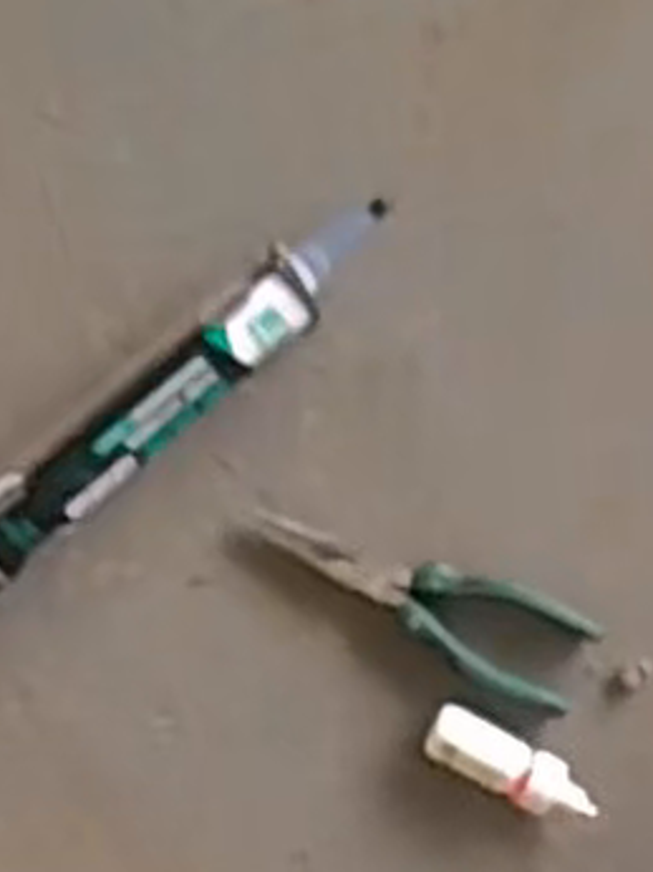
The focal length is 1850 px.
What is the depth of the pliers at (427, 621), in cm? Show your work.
Edges: (250, 520), (561, 660)
Physical size across the view ≈ 18.2 cm
Size in the image = √((561 − 250)² + (660 − 520)²) = 341 px
Depth = focal length × physical size ÷ size in the image = 1850 × 18.2 ÷ 341 = 98.7 cm
